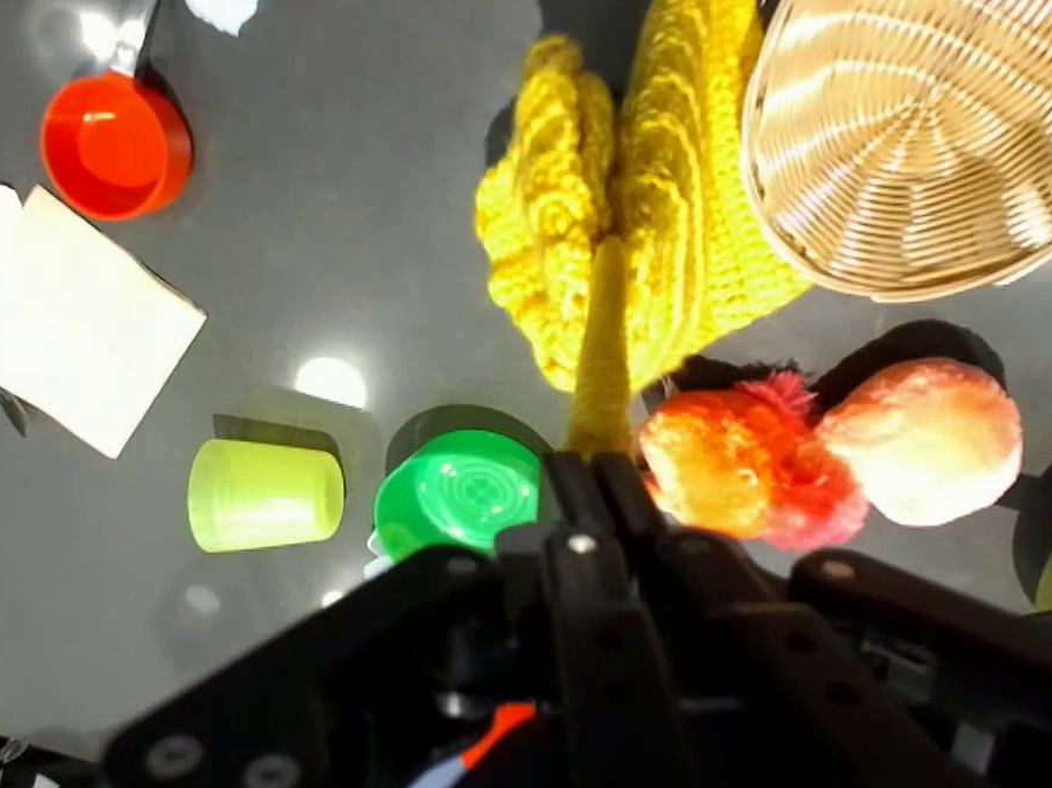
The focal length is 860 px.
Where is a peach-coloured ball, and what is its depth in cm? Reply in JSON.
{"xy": [925, 439], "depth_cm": 40.2}
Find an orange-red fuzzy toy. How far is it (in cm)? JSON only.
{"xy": [719, 463], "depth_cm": 43.5}
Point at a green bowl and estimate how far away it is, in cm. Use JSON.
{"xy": [449, 493], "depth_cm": 56.9}
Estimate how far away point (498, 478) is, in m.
0.55
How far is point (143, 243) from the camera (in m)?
0.54
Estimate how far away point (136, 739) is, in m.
0.09
